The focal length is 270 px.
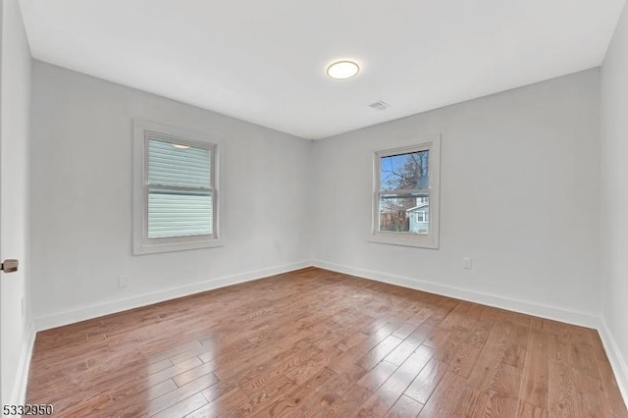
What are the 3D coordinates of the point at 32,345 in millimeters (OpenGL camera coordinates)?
(-2150, -1047, -2061)

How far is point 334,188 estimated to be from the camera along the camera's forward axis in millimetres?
4637

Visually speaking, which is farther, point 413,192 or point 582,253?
point 413,192

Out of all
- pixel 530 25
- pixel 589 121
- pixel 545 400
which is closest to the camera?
pixel 545 400

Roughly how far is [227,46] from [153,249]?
2.24 meters

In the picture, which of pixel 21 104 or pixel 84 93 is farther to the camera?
pixel 84 93

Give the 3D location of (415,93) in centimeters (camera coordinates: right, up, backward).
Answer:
(113, 128, -300)

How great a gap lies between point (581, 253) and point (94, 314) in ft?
15.3

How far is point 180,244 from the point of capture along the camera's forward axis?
3256mm

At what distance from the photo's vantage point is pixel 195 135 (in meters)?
3.39

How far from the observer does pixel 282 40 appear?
6.82ft

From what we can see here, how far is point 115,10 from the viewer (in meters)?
1.77

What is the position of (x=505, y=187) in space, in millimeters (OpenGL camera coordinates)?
(2072, 228, -2910)

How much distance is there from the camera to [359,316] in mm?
2713

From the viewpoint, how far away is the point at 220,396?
1541 millimetres

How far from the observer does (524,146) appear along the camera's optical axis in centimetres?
280

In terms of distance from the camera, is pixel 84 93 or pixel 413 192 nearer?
pixel 84 93

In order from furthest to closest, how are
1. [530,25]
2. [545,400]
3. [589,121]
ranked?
[589,121] > [530,25] > [545,400]

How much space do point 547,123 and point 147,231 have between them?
4.33 m

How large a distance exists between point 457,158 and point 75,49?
12.8 ft

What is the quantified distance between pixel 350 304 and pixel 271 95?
254 centimetres

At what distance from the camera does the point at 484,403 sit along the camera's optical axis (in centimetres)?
151

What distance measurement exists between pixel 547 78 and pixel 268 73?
2704 mm
